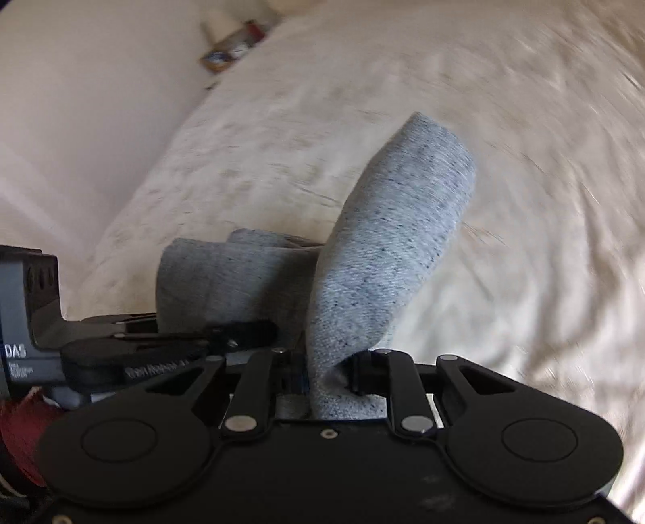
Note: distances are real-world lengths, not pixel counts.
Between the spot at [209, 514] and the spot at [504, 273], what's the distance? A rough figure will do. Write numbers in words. Two hundred twenty millimetres
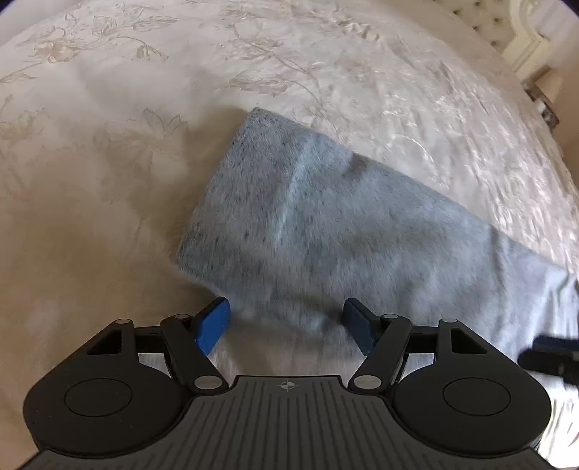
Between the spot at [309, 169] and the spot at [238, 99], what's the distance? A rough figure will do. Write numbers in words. Ninety-three millimetres
